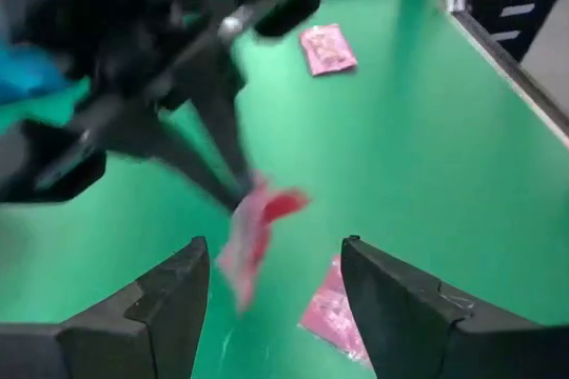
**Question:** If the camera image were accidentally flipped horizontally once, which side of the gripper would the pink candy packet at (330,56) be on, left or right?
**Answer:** Left

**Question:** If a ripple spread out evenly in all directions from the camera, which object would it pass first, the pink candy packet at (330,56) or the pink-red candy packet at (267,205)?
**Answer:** The pink-red candy packet

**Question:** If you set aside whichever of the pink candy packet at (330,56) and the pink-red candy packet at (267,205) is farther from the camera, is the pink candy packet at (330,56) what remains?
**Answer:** No

